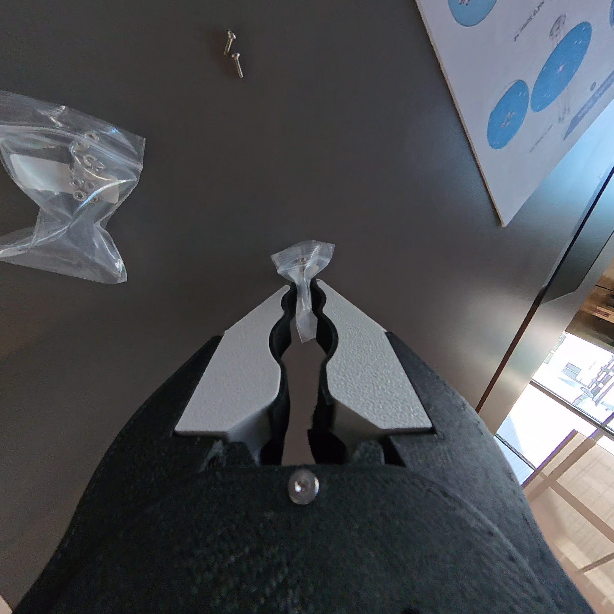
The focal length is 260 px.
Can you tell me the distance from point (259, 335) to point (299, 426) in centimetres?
17.7

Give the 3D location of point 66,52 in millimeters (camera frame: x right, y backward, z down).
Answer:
(-76, -81, -80)

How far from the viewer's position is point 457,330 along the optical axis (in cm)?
28.4

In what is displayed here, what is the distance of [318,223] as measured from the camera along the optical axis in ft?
0.486

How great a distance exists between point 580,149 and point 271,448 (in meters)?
0.371

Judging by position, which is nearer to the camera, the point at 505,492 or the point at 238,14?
the point at 505,492

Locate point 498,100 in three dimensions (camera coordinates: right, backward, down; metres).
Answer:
(0.119, -0.159, -0.128)

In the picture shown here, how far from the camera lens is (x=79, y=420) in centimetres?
14.2

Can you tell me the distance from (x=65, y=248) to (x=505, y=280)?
13.79 inches

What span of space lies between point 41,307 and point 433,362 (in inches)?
12.83

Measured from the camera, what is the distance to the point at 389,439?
0.062 metres

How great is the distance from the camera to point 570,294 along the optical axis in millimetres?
380

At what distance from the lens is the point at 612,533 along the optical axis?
2.866 metres

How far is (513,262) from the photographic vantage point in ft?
0.868

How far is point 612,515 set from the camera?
9.282 feet

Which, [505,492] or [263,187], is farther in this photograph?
[263,187]

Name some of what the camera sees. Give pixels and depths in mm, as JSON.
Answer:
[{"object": "dark table", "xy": [299, 159], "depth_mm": 127}]

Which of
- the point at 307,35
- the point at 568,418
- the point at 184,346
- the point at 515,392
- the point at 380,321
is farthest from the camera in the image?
the point at 568,418
